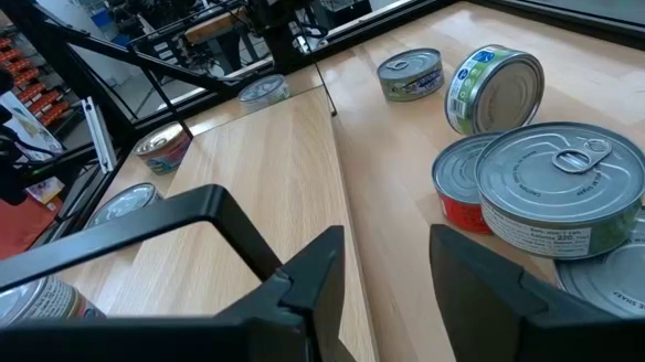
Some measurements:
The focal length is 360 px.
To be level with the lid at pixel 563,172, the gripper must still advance 10cm.
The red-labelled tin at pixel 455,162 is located 20cm from the end effector's fingertips.
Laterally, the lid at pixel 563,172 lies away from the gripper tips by 11cm right.
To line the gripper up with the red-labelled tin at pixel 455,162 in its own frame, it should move 7cm right and 3cm down.
